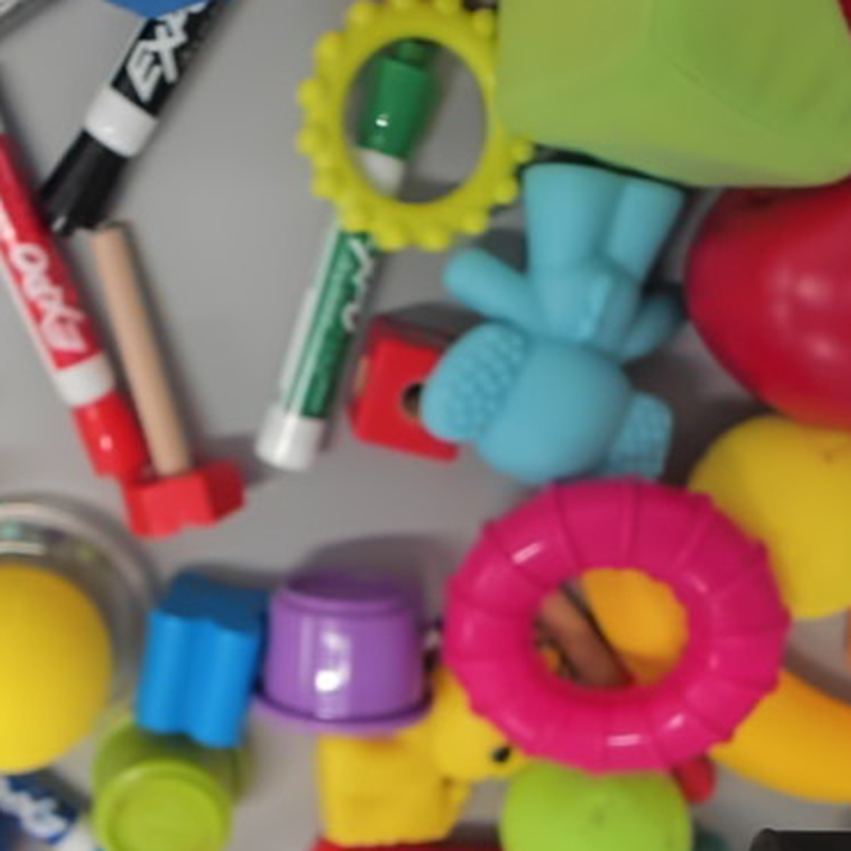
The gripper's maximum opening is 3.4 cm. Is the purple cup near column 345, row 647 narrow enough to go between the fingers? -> No.
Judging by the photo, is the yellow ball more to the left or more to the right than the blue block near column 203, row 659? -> Left.
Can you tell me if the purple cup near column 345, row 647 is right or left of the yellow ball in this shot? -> Right.
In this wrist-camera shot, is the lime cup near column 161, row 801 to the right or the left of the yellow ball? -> Right.
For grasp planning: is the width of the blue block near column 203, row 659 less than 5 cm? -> Yes.
